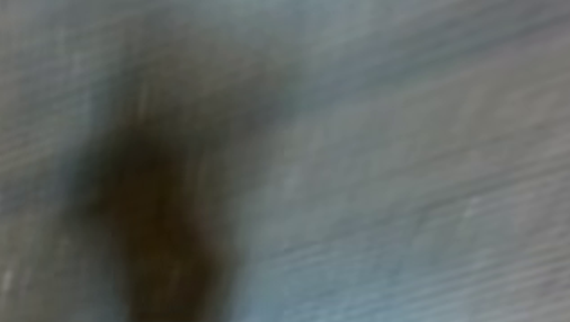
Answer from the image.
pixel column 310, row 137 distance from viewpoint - 13.7 cm
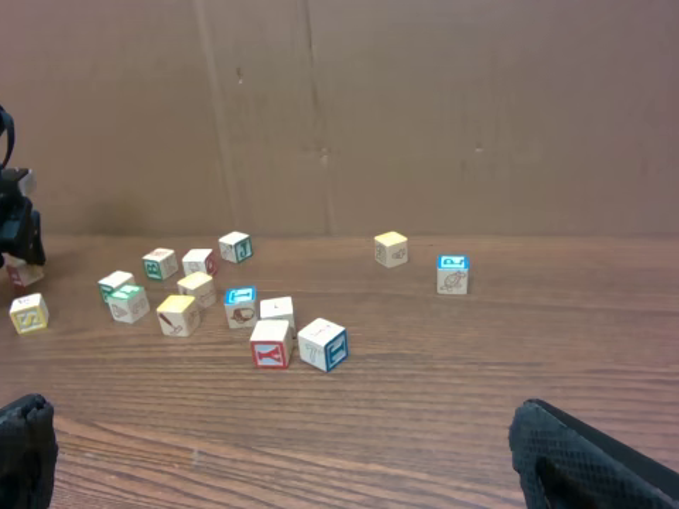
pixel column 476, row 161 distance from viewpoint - 57.6 cm
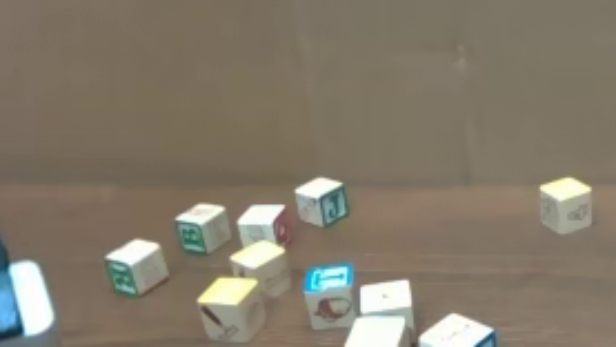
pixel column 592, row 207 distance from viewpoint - 54.7 cm
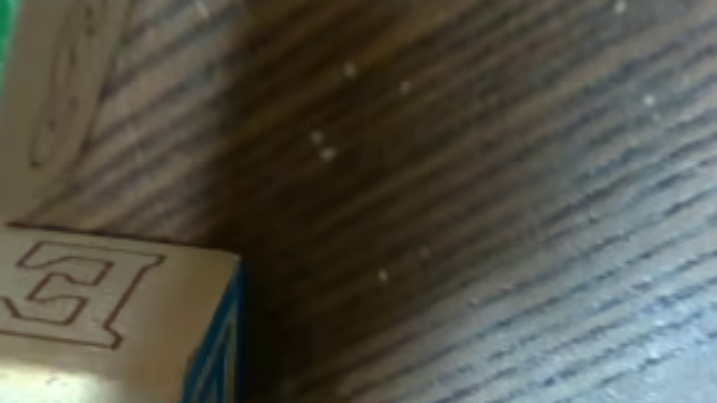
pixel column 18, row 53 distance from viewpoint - 5.9 cm
